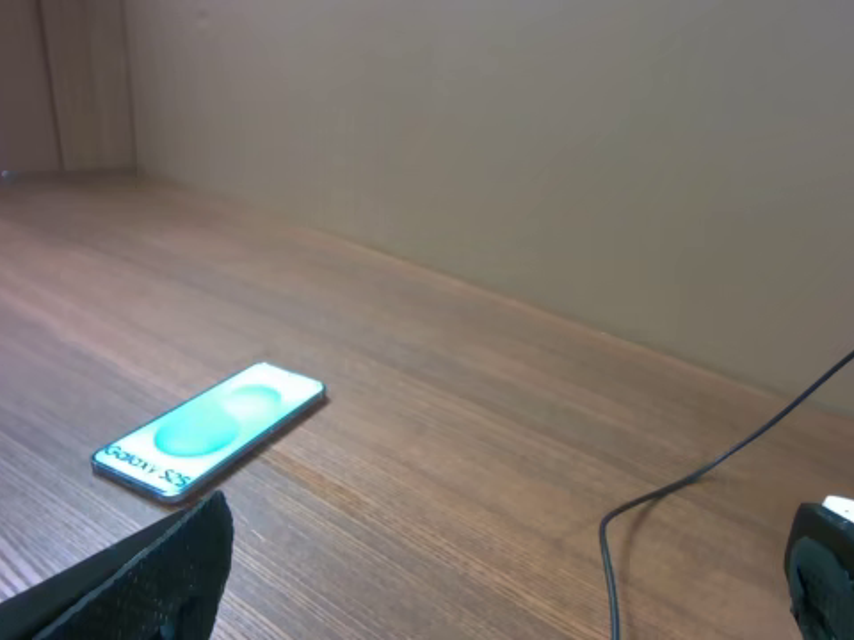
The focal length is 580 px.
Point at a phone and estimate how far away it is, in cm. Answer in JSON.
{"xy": [169, 456], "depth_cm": 35.2}
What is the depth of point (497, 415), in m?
0.47
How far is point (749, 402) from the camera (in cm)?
55.8
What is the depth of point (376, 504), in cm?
35.5
